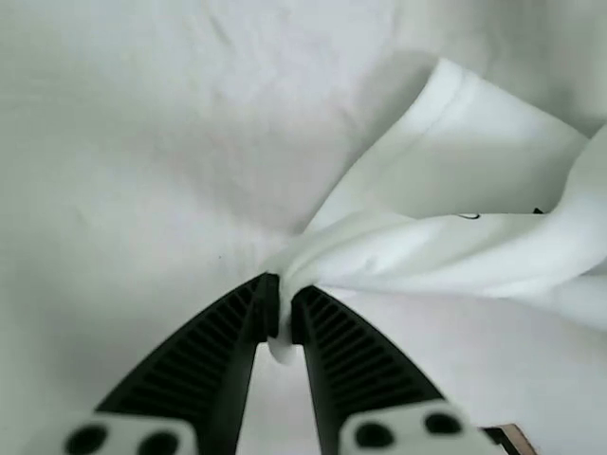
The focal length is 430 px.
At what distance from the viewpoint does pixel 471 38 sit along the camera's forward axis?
0.178m

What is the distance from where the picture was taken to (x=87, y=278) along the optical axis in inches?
8.77

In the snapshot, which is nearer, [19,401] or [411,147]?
[411,147]

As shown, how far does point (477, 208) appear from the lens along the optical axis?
189 millimetres

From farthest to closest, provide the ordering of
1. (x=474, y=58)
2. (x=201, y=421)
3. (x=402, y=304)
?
1. (x=402, y=304)
2. (x=474, y=58)
3. (x=201, y=421)

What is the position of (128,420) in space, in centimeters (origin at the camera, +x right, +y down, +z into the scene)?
(-3.0, 3.3, 7.4)

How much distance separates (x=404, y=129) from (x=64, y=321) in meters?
0.202

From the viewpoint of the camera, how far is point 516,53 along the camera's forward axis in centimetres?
17.9

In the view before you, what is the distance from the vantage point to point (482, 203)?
0.189 meters

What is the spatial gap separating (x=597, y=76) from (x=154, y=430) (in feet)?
0.686

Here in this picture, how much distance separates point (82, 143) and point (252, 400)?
0.162 m

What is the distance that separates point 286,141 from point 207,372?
0.409 feet

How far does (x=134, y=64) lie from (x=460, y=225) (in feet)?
0.497

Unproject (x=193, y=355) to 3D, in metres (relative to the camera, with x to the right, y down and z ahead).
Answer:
(-0.025, 0.029, 0.097)

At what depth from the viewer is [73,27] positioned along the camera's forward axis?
0.597 ft

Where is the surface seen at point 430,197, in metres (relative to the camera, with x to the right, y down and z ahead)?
(0.056, -0.013, 0.190)

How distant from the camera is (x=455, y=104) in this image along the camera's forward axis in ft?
0.607

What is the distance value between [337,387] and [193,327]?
3.9 centimetres

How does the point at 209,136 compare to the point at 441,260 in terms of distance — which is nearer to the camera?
the point at 441,260

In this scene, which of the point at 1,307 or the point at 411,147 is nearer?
the point at 411,147

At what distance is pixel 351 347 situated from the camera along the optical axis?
0.101 meters

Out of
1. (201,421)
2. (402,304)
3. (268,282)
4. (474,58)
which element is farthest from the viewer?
(402,304)

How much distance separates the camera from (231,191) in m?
0.204
